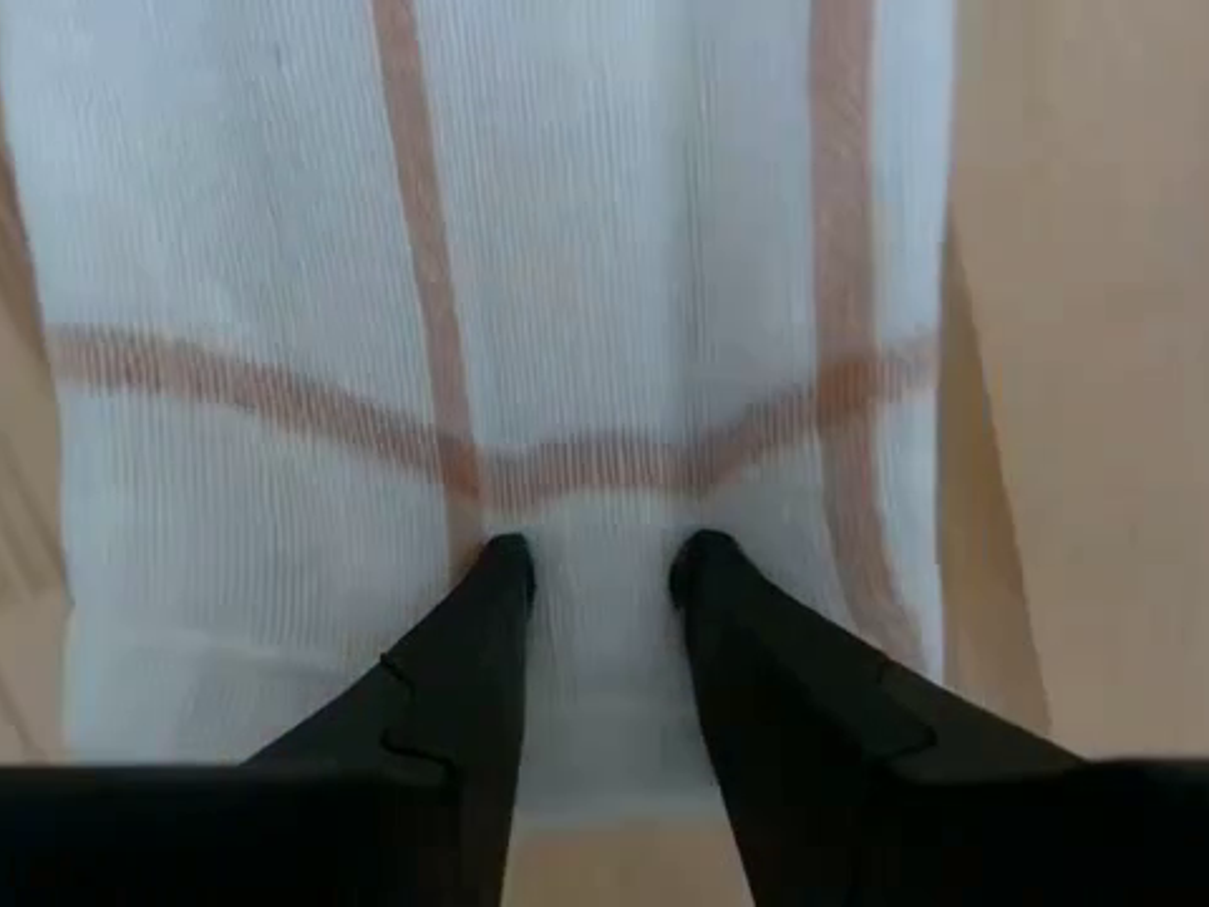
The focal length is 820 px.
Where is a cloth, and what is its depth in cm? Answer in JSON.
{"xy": [492, 253], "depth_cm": 10.3}
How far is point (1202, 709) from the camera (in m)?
0.115
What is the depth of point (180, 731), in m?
0.116
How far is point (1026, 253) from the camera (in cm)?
9.9
